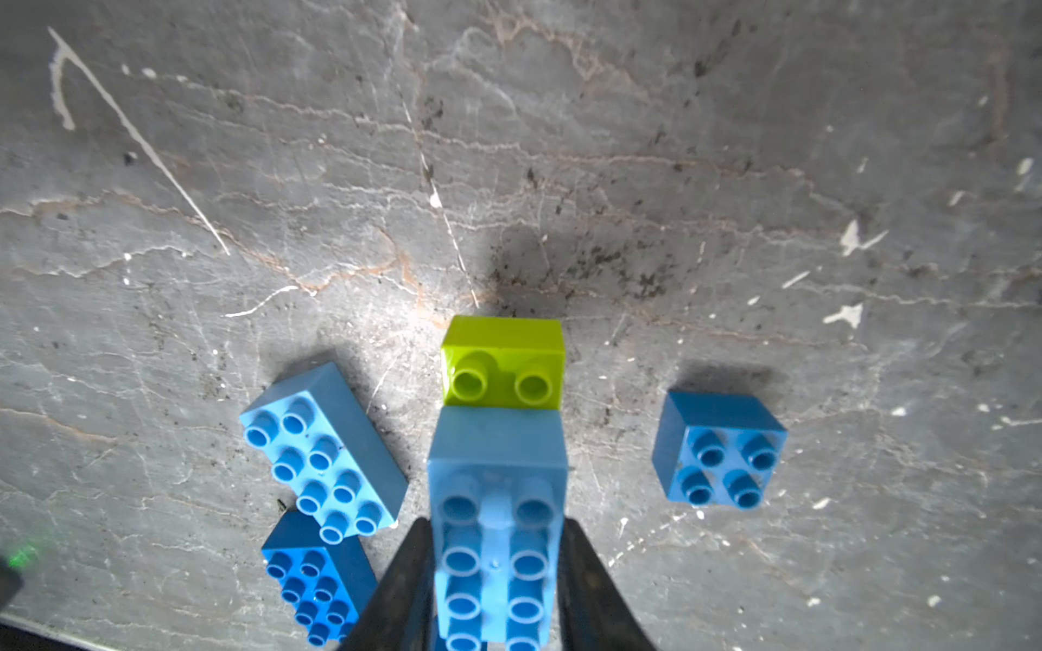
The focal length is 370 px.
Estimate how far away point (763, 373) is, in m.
0.131
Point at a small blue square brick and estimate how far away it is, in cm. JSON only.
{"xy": [722, 437], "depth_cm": 12.0}
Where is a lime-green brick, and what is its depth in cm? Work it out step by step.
Pixel: (501, 356)
Edge pixels: (442, 360), (563, 365)
Size in pixels = sqrt((563 - 442)^2 + (365 - 360)^2) = 121 px
Real size: about 3.1 cm
Distance = focal length * real size / size in pixels = 370 * 3.1 / 121 = 9.5 cm
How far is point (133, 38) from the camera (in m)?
0.103
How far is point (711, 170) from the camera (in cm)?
10.6
